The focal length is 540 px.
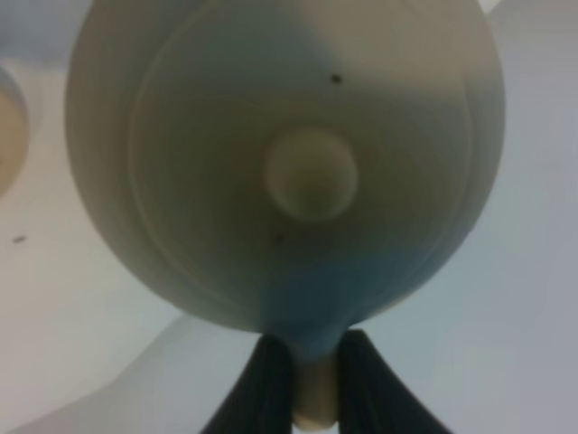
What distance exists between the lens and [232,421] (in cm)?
8.3

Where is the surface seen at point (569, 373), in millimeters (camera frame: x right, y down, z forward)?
(182, 99, 355)

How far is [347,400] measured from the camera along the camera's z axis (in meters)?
0.098

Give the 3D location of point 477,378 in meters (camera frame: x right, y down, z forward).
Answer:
(0.128, 0.106, 0.370)

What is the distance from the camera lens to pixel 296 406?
10.8 centimetres

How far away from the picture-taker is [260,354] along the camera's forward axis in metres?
0.104

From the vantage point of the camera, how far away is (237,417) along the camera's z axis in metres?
0.084

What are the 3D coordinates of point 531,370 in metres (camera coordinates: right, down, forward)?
(0.159, 0.098, 0.359)

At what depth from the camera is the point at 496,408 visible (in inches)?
14.80

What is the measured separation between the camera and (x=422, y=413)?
0.083 metres

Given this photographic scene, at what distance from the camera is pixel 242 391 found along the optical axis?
0.092m

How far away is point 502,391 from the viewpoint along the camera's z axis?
0.370m
